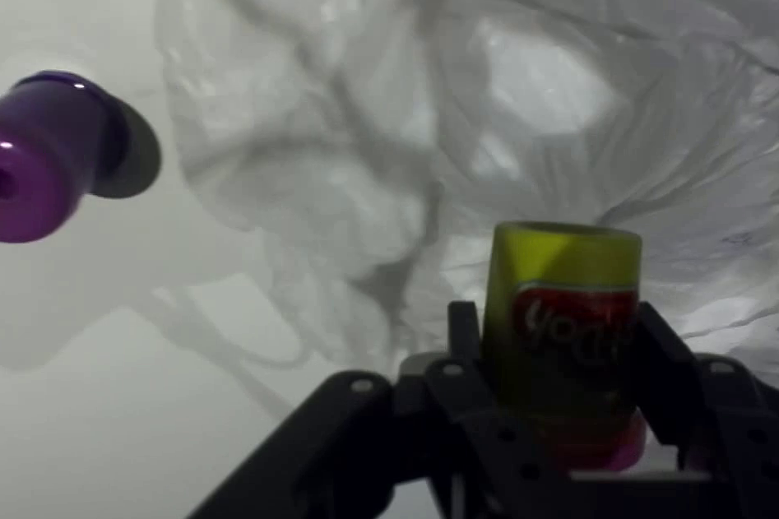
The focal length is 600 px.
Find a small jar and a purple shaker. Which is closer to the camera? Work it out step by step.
Small jar: pixel (563, 326), depth ≈ 14.9 cm
Purple shaker: pixel (31, 151), depth ≈ 19.5 cm
Compare the depths: 14.9 < 19.5
Answer: small jar
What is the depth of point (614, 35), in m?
0.231
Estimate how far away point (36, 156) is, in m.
0.196
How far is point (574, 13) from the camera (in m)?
0.226
